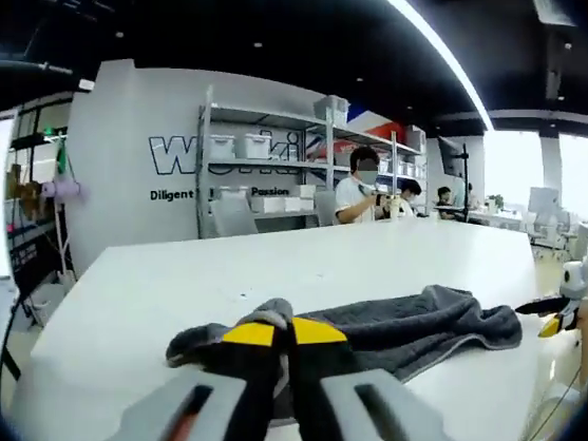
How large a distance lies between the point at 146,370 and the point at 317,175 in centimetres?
329.5

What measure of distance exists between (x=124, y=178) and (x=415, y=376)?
2.753 m

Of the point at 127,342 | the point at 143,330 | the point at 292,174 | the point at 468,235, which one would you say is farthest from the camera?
the point at 292,174

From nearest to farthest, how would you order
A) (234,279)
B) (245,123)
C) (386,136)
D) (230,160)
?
(234,279) → (230,160) → (245,123) → (386,136)

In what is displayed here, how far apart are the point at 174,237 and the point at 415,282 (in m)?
2.547

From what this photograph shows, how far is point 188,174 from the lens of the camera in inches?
93.31

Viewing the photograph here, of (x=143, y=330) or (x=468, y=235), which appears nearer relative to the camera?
(x=143, y=330)

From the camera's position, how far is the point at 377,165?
1708mm

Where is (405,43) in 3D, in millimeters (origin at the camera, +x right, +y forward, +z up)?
(1409, 1846, 2201)

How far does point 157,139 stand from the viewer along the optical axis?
209.0 cm

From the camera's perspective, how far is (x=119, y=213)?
76.17 inches

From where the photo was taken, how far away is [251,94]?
8.670ft

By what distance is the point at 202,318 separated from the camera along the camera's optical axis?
1.241ft

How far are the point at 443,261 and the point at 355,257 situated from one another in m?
0.343

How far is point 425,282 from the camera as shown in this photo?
0.523 m

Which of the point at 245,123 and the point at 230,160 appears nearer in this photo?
the point at 230,160

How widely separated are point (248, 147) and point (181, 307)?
73.87 inches

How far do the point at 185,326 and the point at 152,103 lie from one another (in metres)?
2.683

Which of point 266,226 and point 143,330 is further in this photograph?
point 266,226

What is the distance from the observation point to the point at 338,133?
9.943ft

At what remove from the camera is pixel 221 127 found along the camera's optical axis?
2.445 m

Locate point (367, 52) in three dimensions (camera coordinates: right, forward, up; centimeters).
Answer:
(96.4, 215.2, 217.3)

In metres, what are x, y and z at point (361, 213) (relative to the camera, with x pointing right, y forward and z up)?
(0.503, 1.608, 0.050)
